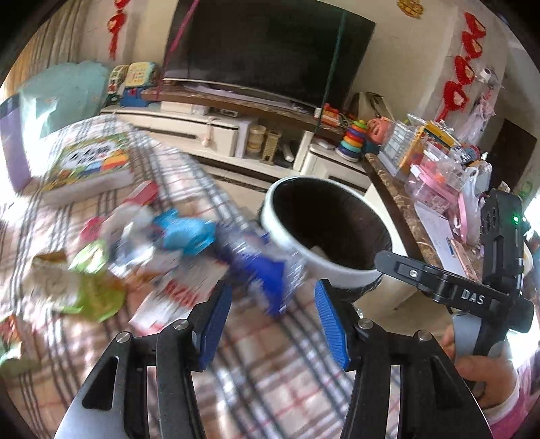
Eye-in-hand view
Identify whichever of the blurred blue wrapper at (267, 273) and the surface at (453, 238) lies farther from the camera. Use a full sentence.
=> Of the blurred blue wrapper at (267, 273) and the surface at (453, 238), the one sitting further away is the surface at (453, 238).
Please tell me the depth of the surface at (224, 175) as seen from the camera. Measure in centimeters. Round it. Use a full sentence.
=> The camera sees the surface at (224, 175) at a depth of 125 centimeters.
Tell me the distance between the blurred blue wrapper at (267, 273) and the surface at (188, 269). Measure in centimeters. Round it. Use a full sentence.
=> A string stretched from the blurred blue wrapper at (267, 273) to the surface at (188, 269) would measure 7 centimeters.
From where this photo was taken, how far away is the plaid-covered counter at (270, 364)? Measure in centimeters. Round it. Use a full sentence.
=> In camera coordinates, the plaid-covered counter at (270, 364) has a depth of 15 centimeters.
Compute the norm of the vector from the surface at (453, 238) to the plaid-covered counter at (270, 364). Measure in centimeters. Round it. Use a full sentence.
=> The estimated distance from the plaid-covered counter at (270, 364) to the surface at (453, 238) is 73 centimeters.
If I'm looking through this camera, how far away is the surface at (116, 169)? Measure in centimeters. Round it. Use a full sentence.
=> Measured from the camera, the surface at (116, 169) is 24 centimeters away.
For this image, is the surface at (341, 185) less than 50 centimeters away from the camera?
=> yes
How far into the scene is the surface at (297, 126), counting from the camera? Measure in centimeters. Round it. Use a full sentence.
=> The camera sees the surface at (297, 126) at a depth of 103 centimeters.
